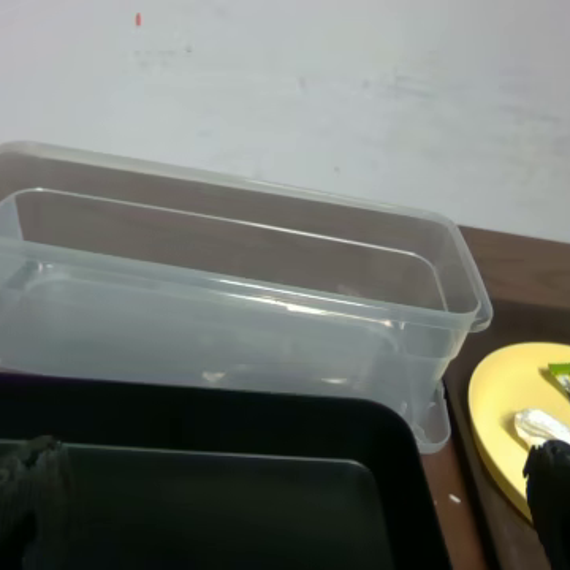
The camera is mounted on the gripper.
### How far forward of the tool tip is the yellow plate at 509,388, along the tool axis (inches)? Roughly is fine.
9 in

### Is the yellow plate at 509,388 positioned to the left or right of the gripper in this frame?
Right

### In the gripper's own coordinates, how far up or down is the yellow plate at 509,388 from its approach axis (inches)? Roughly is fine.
6 in down

